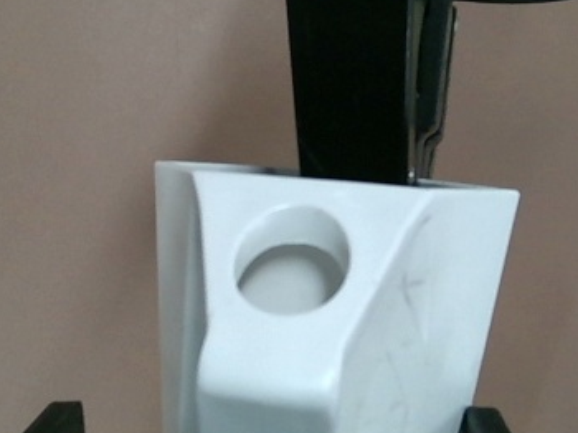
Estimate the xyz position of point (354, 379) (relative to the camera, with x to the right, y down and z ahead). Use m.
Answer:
(0.012, 0.029, 0.116)

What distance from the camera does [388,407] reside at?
0.13 metres

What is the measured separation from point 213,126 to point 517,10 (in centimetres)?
31.4

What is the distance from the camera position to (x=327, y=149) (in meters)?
0.19

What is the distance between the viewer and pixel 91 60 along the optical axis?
0.52 m

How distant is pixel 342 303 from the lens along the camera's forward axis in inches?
4.61

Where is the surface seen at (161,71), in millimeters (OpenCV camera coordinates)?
(-106, -120, 531)

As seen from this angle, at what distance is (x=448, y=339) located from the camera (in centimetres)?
14.4

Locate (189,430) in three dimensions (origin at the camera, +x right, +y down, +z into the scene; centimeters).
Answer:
(-1.9, 4.1, 12.3)

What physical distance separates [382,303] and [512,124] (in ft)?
1.72

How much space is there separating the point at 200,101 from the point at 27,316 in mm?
219

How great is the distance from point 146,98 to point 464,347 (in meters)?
0.43

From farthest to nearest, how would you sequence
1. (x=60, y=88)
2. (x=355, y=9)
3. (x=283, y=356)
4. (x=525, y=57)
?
(x=525, y=57) > (x=60, y=88) > (x=355, y=9) > (x=283, y=356)

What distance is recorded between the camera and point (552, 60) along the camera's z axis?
1.995 ft

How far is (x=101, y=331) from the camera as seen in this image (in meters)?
0.52

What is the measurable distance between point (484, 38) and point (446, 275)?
513 millimetres

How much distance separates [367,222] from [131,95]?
0.44 meters

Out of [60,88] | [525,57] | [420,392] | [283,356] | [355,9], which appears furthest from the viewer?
[525,57]

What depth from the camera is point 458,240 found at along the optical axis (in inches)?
5.46

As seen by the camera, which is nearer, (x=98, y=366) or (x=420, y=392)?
(x=420, y=392)

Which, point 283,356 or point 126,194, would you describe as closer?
point 283,356

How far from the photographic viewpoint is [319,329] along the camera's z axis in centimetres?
11.5
